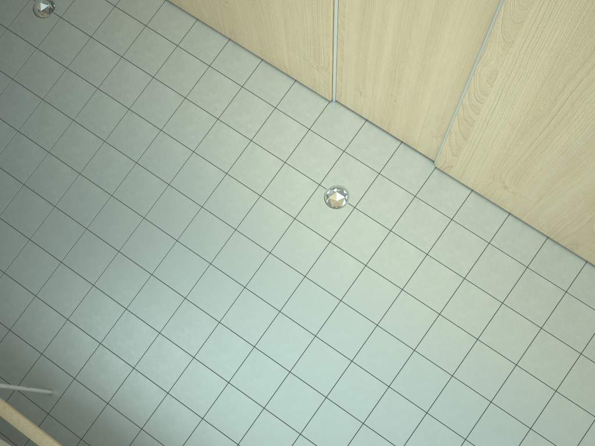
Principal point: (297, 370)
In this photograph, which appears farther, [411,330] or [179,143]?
[179,143]

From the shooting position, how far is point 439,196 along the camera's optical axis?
3679mm

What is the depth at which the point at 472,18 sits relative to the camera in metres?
2.47

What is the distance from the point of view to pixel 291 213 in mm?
3730

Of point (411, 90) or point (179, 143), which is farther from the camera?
point (179, 143)

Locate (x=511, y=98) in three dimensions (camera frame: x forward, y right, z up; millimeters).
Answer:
(2705, 1173, 1493)

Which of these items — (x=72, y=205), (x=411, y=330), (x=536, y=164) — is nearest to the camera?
(x=536, y=164)

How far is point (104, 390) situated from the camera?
3664 mm

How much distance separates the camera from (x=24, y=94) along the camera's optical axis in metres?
3.97

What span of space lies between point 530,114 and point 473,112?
0.36 m

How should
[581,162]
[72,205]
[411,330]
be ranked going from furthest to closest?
[72,205], [411,330], [581,162]

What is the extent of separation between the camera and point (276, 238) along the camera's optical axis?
3.72m

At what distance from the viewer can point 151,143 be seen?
386cm

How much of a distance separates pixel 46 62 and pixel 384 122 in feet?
9.09

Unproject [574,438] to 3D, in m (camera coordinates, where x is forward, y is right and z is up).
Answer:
(3.43, 1.92, -0.47)

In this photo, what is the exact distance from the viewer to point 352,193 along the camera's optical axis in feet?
12.2

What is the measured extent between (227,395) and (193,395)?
25cm

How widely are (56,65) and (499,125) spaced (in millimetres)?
3466

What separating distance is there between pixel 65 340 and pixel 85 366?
0.26 m

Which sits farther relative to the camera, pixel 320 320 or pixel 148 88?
pixel 148 88

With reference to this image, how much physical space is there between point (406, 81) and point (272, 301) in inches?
65.9

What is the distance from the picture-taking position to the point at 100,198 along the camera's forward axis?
383 cm

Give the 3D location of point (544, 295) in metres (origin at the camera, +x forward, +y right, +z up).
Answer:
(3.55, 1.78, 0.54)
